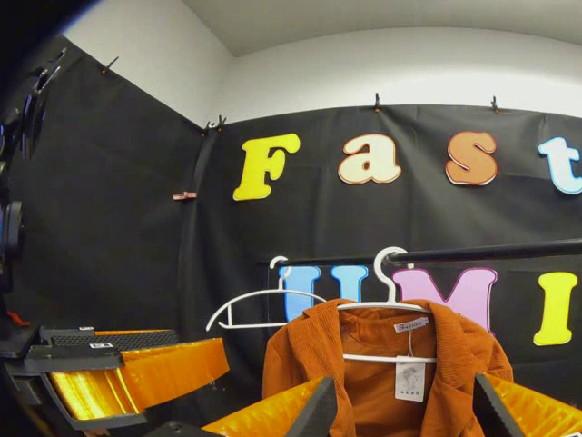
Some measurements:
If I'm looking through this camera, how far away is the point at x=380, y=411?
37.4 centimetres
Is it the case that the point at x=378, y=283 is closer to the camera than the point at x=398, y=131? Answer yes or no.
Yes
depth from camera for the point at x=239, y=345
106.4 centimetres
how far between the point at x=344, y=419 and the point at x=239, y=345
82.7 centimetres
